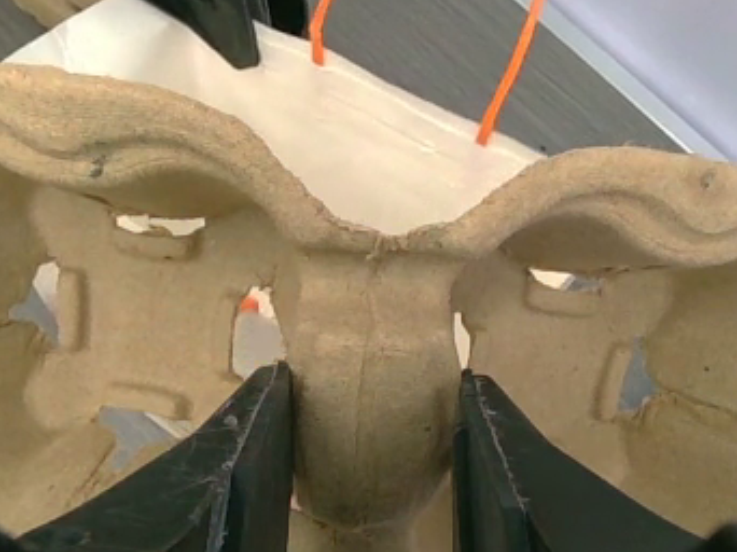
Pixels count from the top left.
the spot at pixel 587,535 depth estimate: 3.0 inches
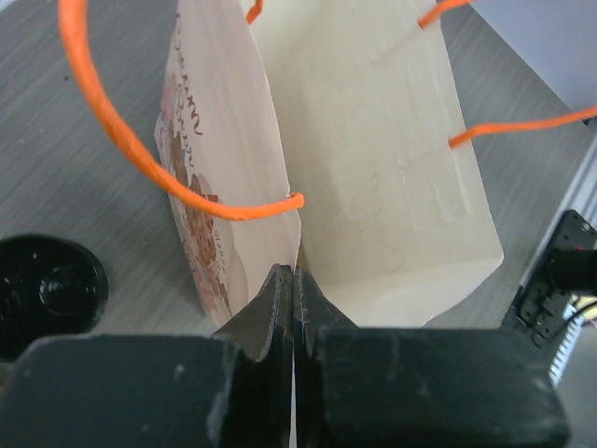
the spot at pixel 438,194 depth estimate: 8.4 inches
